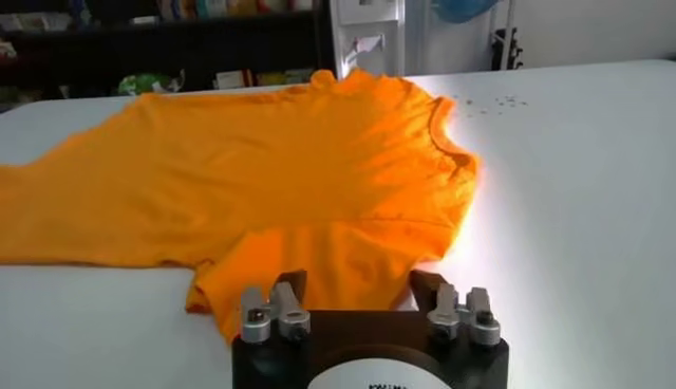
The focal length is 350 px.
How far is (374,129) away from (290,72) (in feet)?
4.89

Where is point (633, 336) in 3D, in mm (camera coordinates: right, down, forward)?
(152, 72, 181)

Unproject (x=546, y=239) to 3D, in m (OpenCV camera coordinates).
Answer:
(0.146, 0.029, 0.247)

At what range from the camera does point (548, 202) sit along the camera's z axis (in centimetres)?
28.2

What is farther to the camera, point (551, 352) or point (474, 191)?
point (474, 191)

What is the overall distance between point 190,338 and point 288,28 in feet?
5.94

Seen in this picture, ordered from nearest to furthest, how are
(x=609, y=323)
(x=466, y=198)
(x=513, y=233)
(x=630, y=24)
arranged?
(x=609, y=323) < (x=513, y=233) < (x=466, y=198) < (x=630, y=24)

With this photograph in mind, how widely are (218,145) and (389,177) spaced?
0.768 ft

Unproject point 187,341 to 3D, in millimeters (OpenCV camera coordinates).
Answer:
(-91, 84, 205)

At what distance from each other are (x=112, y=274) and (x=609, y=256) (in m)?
0.35

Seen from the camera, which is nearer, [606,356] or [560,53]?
[606,356]

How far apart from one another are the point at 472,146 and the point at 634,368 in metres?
0.25

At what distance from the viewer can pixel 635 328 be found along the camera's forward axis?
185 mm

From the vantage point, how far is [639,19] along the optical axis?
1.60 meters

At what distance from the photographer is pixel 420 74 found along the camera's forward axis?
178.6cm

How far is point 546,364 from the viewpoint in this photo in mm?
174

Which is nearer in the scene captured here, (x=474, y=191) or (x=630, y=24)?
(x=474, y=191)

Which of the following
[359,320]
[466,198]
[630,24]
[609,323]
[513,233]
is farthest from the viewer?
[630,24]

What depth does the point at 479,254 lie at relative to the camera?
0.24 meters

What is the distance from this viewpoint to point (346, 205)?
0.30 meters

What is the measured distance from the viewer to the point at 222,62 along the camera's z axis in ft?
6.15

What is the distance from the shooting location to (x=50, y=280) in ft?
0.86

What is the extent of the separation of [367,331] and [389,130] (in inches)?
12.17
